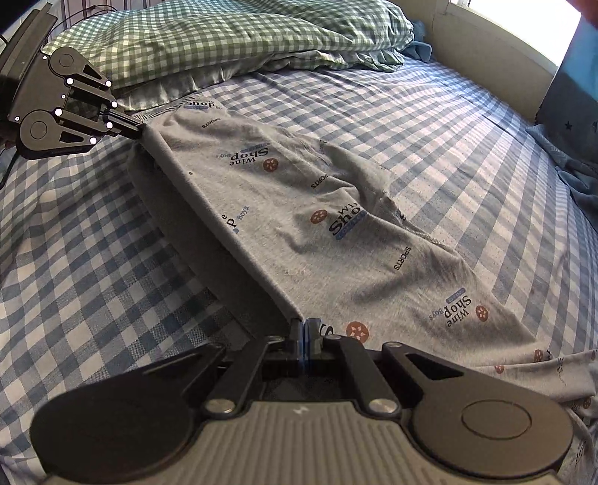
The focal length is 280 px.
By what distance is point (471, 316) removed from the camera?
8.29 inches

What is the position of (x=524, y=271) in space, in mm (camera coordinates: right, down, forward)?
(296, 16, 282)

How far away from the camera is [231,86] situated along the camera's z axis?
42.4 cm

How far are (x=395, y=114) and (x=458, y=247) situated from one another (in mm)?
291

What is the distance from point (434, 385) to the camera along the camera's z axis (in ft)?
0.20

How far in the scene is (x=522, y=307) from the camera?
25.3 cm

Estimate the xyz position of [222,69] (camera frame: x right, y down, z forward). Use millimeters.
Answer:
(-147, -353, 412)

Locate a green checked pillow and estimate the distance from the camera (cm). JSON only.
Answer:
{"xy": [224, 40], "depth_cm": 36.3}

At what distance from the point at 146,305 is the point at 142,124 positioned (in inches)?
7.60

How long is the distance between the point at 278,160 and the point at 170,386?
0.893 ft

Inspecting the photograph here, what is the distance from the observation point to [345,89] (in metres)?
0.47

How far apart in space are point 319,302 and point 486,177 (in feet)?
1.26

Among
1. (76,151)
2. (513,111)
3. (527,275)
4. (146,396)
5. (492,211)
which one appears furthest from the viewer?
(513,111)

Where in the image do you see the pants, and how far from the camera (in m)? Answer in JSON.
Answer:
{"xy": [336, 231], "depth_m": 0.245}

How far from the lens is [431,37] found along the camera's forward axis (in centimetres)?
73.8

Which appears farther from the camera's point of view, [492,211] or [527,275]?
[492,211]

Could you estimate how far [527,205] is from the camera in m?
0.37

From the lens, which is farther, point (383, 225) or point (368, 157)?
point (368, 157)

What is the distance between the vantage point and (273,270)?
0.22 meters

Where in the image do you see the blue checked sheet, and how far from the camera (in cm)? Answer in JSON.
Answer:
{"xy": [430, 123], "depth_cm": 44.4}
